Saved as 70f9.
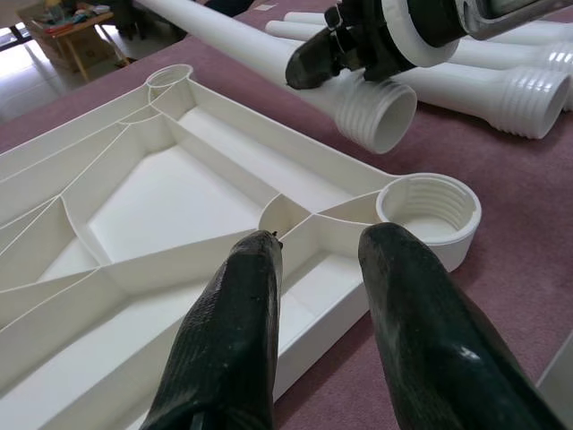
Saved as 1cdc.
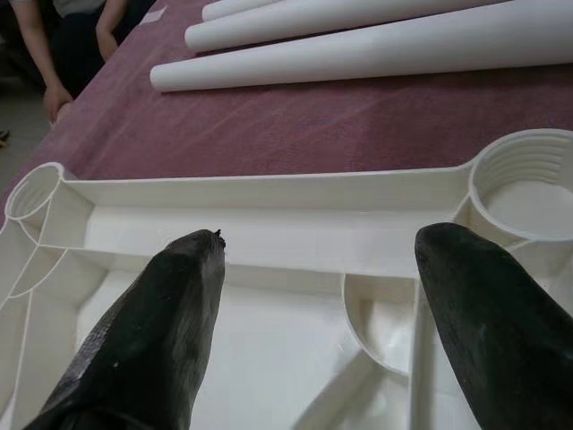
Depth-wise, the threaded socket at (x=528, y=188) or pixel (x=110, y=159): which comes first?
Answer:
The threaded socket at (x=528, y=188), I think.
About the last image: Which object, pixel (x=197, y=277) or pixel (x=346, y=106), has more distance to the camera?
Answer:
Pixel (x=346, y=106) is the farther one.
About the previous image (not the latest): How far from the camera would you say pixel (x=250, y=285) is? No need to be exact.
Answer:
7 centimeters.
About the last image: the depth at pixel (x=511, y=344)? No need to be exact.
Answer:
Pixel (x=511, y=344) sits about 6 centimeters away.
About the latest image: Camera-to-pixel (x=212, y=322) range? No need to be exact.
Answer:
About 9 centimeters.
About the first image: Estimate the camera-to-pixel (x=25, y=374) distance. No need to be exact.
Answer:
I'd say 23 centimeters.
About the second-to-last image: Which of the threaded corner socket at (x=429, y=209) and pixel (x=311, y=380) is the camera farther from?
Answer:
That's the threaded corner socket at (x=429, y=209).
